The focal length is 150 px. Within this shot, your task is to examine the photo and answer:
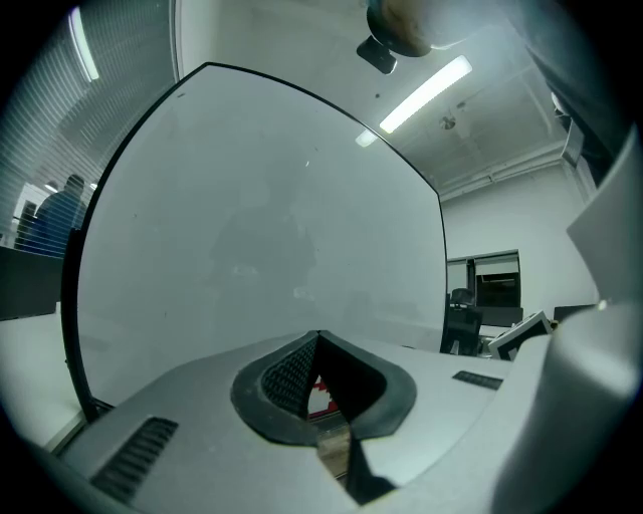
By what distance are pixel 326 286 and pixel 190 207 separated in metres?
0.260

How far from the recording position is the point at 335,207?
31.0 centimetres

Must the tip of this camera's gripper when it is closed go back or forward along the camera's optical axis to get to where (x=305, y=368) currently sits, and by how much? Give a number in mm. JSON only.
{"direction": "back", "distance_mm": 25}

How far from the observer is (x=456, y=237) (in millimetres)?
1993

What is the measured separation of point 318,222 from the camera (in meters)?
0.285

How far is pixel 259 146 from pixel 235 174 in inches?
3.25

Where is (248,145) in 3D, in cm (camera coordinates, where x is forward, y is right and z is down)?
(23.2, -13.9, -21.1)

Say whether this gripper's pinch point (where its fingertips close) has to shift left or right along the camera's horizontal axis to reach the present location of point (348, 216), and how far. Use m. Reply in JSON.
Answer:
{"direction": "right", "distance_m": 0.049}

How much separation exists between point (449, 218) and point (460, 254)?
668 millimetres

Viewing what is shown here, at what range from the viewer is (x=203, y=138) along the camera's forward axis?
0.189 m

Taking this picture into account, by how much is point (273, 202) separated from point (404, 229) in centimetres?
39.1

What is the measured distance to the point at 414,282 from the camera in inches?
16.90

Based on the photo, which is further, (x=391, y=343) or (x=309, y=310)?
(x=391, y=343)

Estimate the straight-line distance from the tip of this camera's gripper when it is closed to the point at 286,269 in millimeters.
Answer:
152

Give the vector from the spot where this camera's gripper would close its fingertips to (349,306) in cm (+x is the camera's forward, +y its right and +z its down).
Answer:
(18.4, 4.6, 4.8)

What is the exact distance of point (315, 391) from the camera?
0.232 meters

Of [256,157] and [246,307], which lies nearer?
[246,307]

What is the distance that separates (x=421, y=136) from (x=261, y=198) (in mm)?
2527

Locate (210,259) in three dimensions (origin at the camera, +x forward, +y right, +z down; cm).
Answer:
(18.8, -15.9, 0.4)

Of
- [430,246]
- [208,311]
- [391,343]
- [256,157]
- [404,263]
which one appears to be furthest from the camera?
[430,246]

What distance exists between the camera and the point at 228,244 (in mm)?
203

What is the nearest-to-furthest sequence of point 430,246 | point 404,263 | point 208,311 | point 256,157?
1. point 208,311
2. point 256,157
3. point 404,263
4. point 430,246

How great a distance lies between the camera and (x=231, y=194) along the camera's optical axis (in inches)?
8.34

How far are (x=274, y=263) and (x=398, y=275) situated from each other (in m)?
0.327

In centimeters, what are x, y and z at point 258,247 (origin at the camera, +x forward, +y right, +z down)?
(22.5, -9.9, -1.4)

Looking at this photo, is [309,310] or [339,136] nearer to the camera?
[309,310]

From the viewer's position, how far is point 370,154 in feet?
1.352
